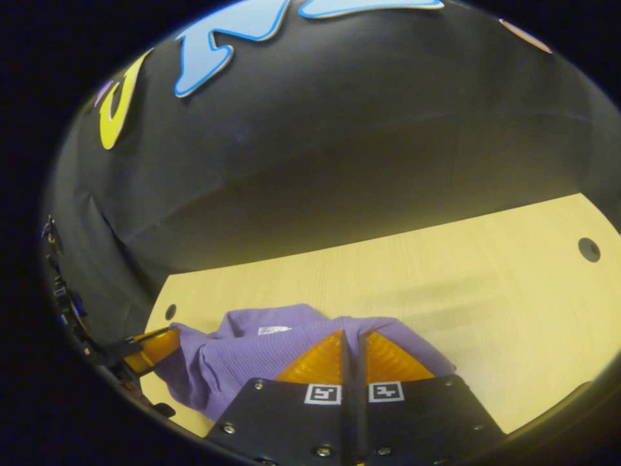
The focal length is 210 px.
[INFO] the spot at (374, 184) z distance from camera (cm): 26.3
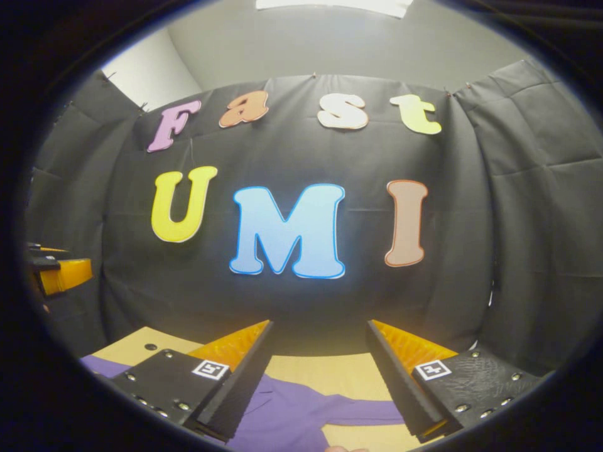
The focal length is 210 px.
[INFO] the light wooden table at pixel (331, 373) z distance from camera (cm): 47.2
